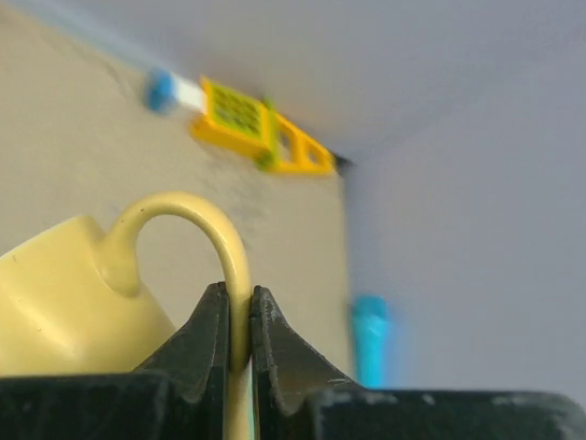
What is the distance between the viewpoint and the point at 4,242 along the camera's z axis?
357 mm

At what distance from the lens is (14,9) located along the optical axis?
1.433 feet

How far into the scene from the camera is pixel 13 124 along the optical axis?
397 millimetres

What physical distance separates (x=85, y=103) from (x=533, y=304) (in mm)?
499

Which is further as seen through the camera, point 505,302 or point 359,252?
point 359,252

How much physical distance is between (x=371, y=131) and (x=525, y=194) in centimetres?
22.4

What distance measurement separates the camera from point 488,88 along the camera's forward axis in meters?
0.609

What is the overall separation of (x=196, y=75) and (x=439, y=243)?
14.33 inches

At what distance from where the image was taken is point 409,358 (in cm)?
58.1

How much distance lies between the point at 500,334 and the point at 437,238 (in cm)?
14.1

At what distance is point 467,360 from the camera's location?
52.9 centimetres

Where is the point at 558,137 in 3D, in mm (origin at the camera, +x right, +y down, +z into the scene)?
(282, -88, 531)

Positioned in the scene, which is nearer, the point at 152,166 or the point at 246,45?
the point at 152,166

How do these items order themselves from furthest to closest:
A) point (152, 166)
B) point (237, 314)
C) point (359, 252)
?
point (359, 252) > point (152, 166) > point (237, 314)

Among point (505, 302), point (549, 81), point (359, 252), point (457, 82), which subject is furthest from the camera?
point (359, 252)

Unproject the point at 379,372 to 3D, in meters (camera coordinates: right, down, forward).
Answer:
(0.105, 0.190, 0.584)

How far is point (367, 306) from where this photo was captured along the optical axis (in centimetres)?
60.9

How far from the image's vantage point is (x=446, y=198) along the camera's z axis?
613mm

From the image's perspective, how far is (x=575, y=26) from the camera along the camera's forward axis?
0.527 meters

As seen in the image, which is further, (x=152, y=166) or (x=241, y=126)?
(x=241, y=126)

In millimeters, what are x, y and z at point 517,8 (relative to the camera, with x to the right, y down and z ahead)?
(225, -214, 503)

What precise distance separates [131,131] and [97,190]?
0.084 metres

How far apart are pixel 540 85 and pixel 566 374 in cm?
31.7
